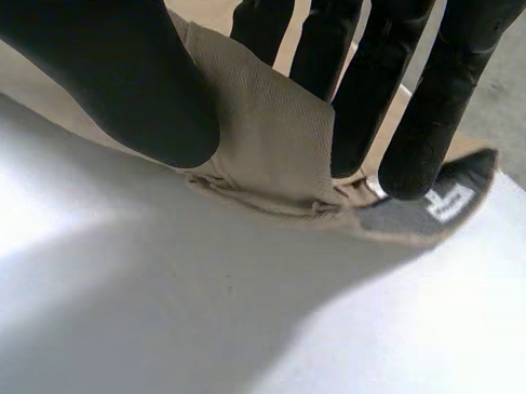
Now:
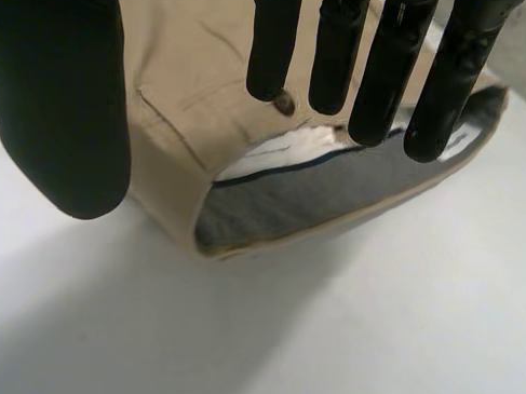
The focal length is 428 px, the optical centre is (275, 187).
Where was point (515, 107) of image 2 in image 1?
[499, 184]
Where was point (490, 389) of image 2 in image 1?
out of view
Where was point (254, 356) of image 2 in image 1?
out of view
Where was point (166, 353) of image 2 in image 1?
out of view
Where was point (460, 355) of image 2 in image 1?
out of view
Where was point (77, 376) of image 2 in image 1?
out of view
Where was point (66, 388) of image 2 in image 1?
out of view
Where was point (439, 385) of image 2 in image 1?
out of view
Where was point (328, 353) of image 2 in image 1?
out of view
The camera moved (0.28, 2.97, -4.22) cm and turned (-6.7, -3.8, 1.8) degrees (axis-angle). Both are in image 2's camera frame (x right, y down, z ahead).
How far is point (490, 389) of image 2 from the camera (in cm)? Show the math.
In image 1: out of view, so can't triangulate
Estimated depth ≈ 21.0 cm
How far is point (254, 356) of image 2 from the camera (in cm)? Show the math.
In image 1: out of view, so can't triangulate
Estimated depth ≈ 16.4 cm
